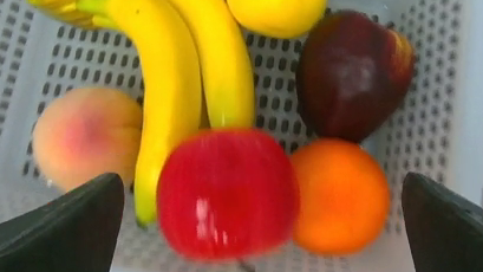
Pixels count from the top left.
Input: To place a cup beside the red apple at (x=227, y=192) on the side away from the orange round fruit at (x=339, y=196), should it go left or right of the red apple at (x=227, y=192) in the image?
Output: left
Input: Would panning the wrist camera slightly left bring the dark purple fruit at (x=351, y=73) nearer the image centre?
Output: no
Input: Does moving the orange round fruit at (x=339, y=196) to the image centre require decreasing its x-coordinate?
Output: yes
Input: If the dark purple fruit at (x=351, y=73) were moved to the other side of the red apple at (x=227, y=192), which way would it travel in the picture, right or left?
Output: left
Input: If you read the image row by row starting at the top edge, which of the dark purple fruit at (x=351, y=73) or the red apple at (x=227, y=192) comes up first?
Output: the dark purple fruit
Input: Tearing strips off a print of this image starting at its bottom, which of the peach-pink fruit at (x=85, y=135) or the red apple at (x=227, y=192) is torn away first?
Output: the red apple
